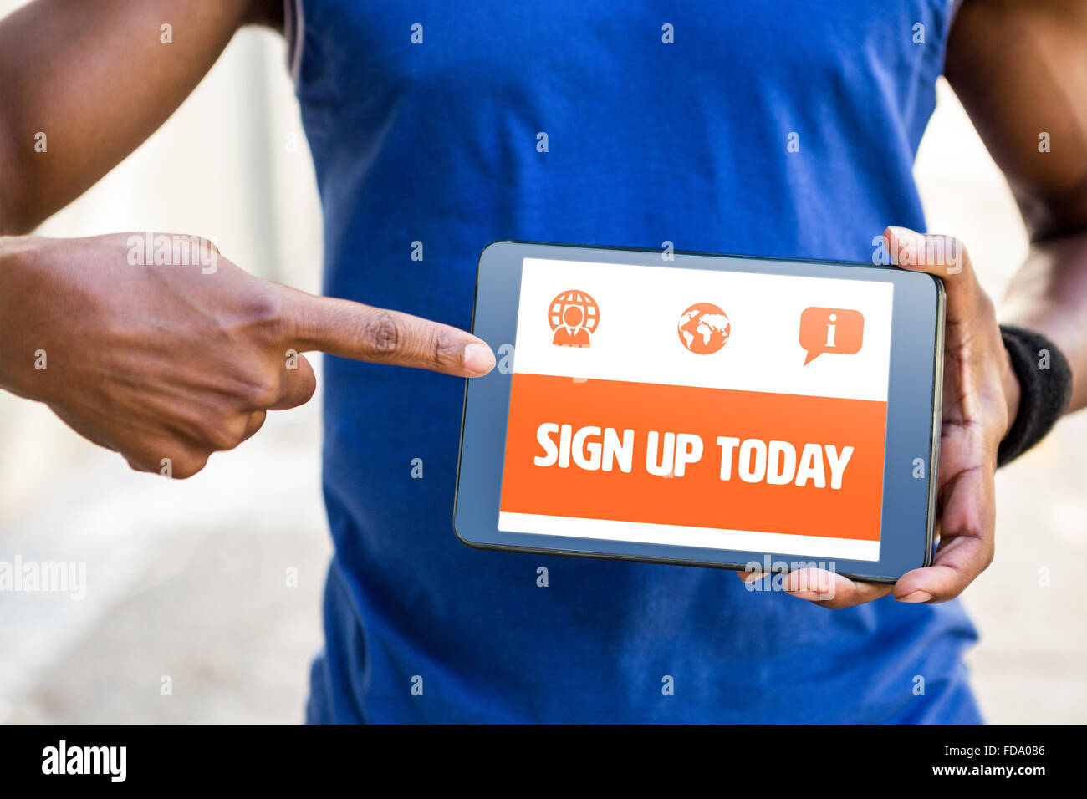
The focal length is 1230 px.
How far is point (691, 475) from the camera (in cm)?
50.9
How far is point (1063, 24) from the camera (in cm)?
59.9
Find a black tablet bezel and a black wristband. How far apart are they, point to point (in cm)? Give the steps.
Black tablet bezel: at (901, 411), depth: about 51.4 cm
Black wristband: at (1033, 389), depth: about 58.1 cm
Difference across the image: about 8.2 cm
Depth difference = 58.1 - 51.4 = 6.7 cm
Distance = sqrt(difference across the image^2 + depth difference^2) = sqrt(8.2^2 + 6.7^2) = 10.6 cm
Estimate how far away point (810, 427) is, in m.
0.515
